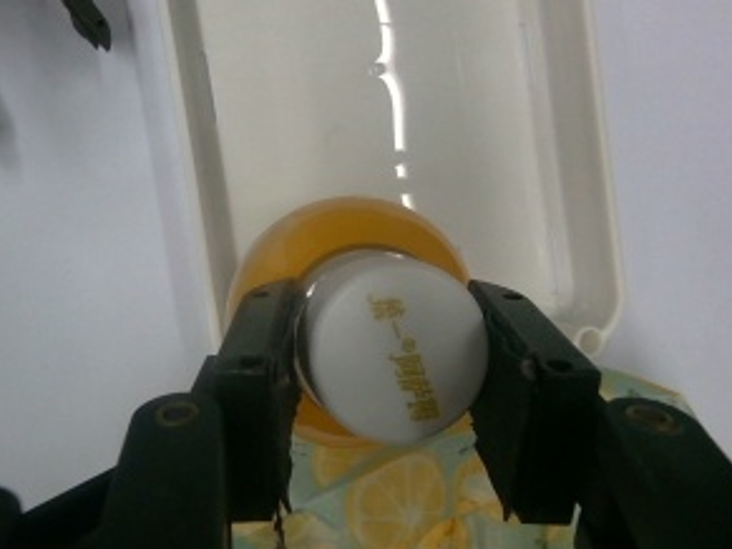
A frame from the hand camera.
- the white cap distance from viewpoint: 89 millimetres
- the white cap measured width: 31 millimetres
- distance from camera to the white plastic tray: 288 millimetres
